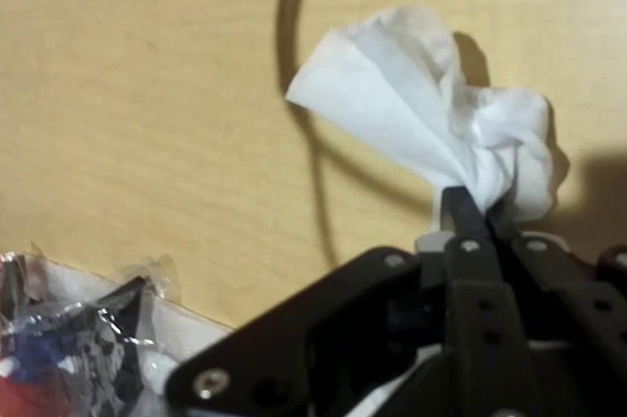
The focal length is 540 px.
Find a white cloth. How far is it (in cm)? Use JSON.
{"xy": [406, 87], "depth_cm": 15.4}
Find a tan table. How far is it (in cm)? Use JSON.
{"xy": [122, 76], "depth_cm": 27.3}
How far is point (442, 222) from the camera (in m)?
0.156
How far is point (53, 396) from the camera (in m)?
0.310
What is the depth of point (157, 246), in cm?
28.1
